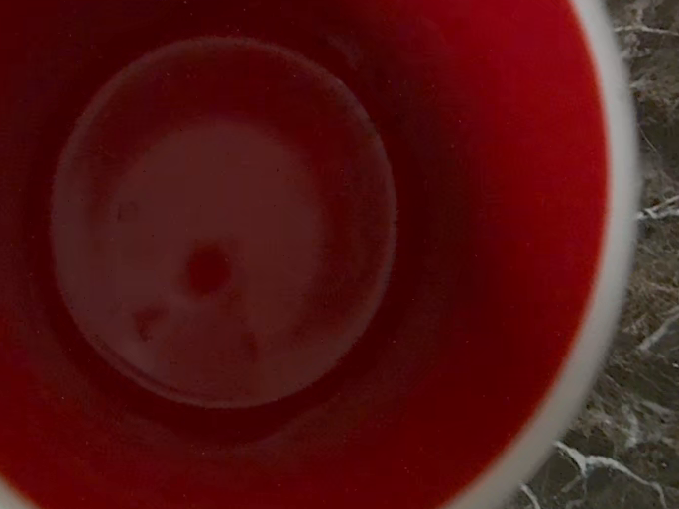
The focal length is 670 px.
Q: Compute the norm of the vector from the point at (x=171, y=503) to the point at (x=72, y=481). Use inches. Tell me briefly.
A: About 0.5 in, straight-line.
Q: What's the extra depth of the point at (x=633, y=68) beyond the point at (x=509, y=421) in inches? Tell me briefly.
A: Estimated 19.0 in.
Q: Report the depth value at the point at (x=623, y=454). Use inches. Tell me briefly.
A: That's 18.4 in.
Q: How do the point at (x=641, y=81) and the point at (x=72, y=481) compare, which is closer to the camera? Tell me briefly.
A: The point at (x=72, y=481) is nearer.
Q: I need to know: is the point at (x=171, y=503) over 6 in from the camera? (yes/no)
A: no
Q: How far do you reckon the point at (x=623, y=454) is from the point at (x=3, y=414) in inches? Tell me briefly.
A: approx 18.0 in
Q: how far away is the point at (x=3, y=414) from the camera in this shot
Use inches. Tell me briefly.
A: Its depth is about 2.9 in.
Q: Can you estimate how far the point at (x=509, y=421) is from the point at (x=641, y=81) in inches? Tell me briefly.
A: About 21.2 in.
